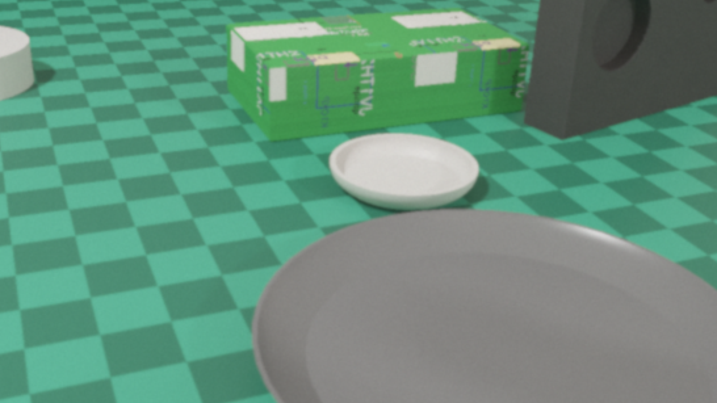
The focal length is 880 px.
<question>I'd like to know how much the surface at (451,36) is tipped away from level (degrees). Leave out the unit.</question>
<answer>0</answer>
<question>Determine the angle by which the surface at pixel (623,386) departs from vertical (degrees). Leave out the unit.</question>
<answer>90</answer>
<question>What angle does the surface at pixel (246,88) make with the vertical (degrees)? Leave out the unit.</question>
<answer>0</answer>
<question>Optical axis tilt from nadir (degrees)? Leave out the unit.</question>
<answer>63</answer>
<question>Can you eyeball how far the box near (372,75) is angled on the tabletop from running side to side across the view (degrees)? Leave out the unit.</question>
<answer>23</answer>
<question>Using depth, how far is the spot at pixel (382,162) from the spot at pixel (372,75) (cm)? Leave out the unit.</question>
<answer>4.3</answer>
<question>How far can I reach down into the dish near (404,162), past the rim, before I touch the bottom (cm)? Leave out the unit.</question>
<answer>0.7</answer>
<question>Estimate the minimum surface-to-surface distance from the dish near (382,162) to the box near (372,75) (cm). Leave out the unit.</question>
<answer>2.5</answer>
